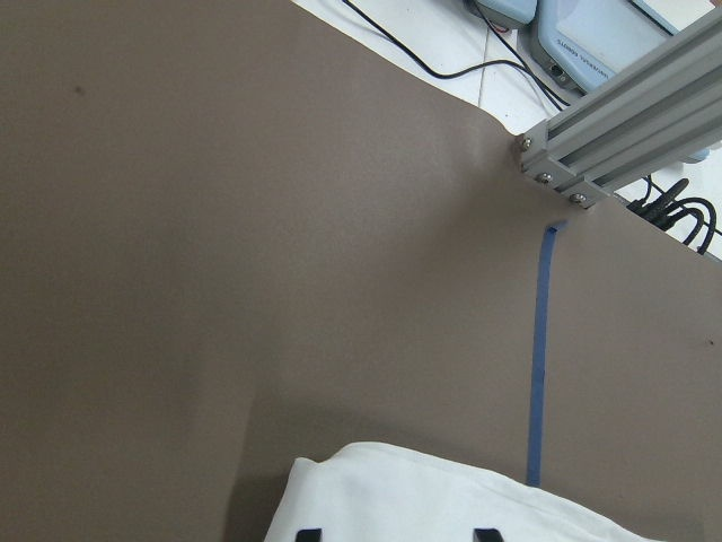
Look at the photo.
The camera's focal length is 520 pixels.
Q: what depth is the aluminium frame post at (621, 123) at
Use centimetres. Tell me briefly.
A: 30.3cm, roughly.
Q: what depth is the spot at pixel (181, 321) at
Use centimetres. Tell me briefly.
A: 21.9cm, roughly.
Q: what depth is the spot at pixel (628, 279) at
Use centimetres. Tell me briefly.
A: 38.6cm, roughly.
Q: what depth is the spot at pixel (584, 107) at
Use centimetres. Tell me briefly.
A: 31.7cm, roughly.
